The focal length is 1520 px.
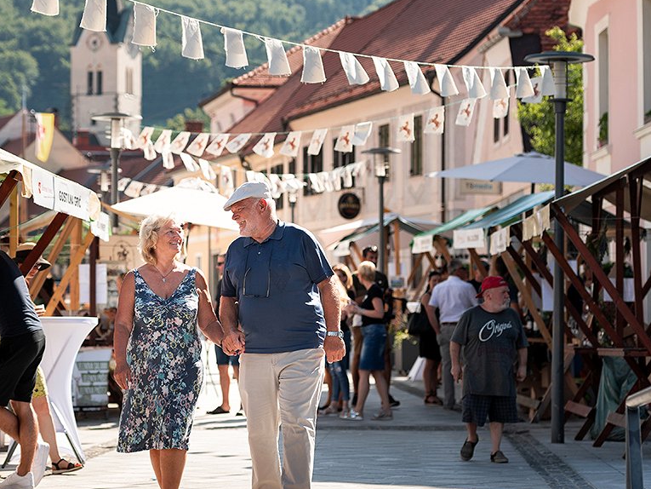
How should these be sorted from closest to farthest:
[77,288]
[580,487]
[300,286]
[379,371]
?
[300,286] < [580,487] < [379,371] < [77,288]

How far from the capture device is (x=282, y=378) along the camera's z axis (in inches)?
336

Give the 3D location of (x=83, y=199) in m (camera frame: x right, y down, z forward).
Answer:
(-1.95, -0.36, 12.23)

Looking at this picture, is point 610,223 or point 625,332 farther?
point 610,223

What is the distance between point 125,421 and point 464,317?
4.71 metres

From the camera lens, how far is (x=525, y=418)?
17.3 meters

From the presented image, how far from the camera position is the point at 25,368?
32.5ft

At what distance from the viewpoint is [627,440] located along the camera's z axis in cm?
611

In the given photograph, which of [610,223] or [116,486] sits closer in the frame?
[116,486]

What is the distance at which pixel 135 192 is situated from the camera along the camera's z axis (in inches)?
1074

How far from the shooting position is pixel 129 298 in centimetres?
863

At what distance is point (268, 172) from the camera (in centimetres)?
5415

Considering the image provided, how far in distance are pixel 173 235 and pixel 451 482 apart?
131 inches

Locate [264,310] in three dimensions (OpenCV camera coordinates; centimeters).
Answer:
(-34, 37, 857)

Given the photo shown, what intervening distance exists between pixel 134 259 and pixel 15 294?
16.5 m

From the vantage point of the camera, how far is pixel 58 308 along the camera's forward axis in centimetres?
1793

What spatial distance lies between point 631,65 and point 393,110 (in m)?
21.3

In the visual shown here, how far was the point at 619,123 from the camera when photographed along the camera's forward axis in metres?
24.2

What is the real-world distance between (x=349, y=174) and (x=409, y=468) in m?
18.3

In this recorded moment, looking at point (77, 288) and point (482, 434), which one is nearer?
point (482, 434)

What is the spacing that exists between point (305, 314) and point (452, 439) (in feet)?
20.5

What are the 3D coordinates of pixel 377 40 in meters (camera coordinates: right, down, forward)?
(1.73, -6.80, 50.84)

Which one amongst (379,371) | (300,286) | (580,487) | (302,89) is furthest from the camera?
(302,89)
